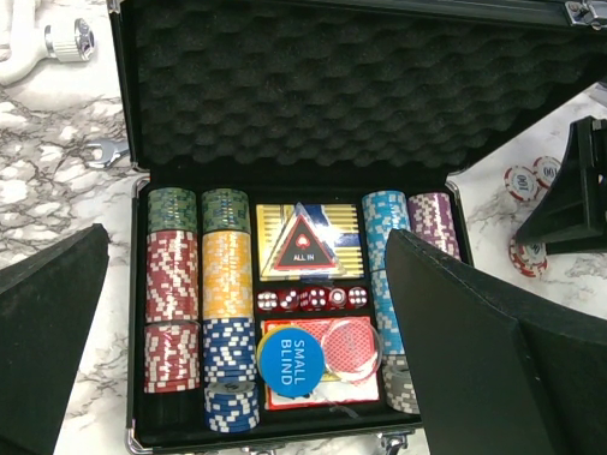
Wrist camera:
Q1. Question for the scene: gripper goes 7.2 centimetres ahead in its facing direction — is the blue SMALL BLIND disc at (286, 358) still beyond it?
A1. no

Q2. fingertips to the red card deck at (340, 351) under 10 centimetres?
A2. no

Q3. How far forward must the end effector still travel before its fingertips come level with the white pipe fitting at (35, 33)? Round it.
A3. The white pipe fitting at (35, 33): 30 centimetres.

